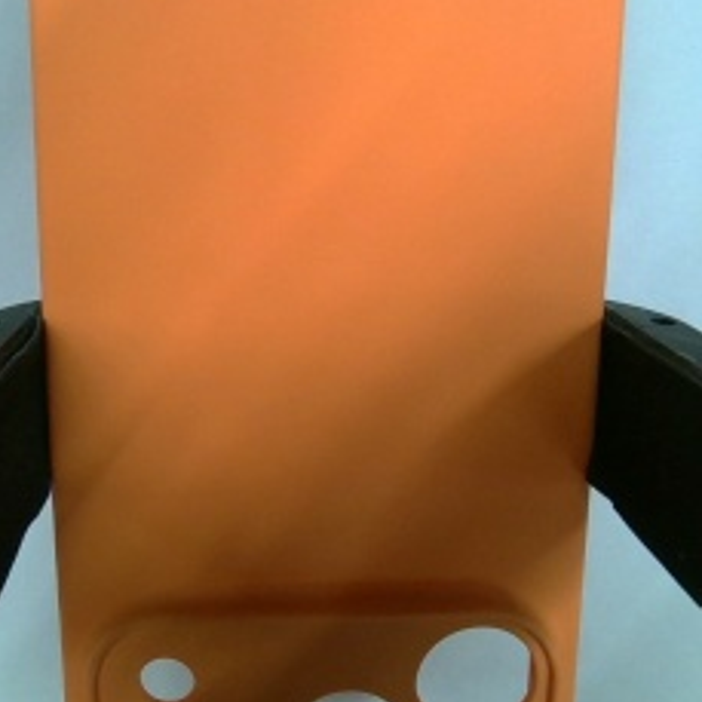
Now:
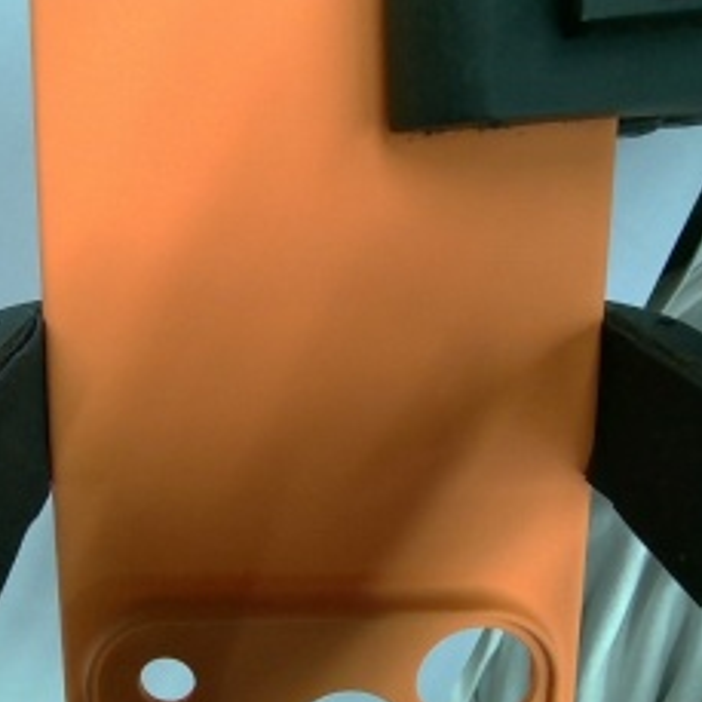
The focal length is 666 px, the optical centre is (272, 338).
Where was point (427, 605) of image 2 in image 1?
moved
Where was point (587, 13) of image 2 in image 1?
moved
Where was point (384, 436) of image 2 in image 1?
moved
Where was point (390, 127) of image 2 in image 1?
moved
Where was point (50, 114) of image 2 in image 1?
moved
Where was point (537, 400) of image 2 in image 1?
moved
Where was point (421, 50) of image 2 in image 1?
moved
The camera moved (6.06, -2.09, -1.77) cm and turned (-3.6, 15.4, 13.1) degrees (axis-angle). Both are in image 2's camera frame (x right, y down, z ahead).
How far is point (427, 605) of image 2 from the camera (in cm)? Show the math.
Same point in image 1: it moved, so can't triangulate
Depth ~ 9.2 cm
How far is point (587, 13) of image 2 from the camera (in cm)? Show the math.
Same point in image 1: it moved, so can't triangulate
Depth ~ 6.5 cm
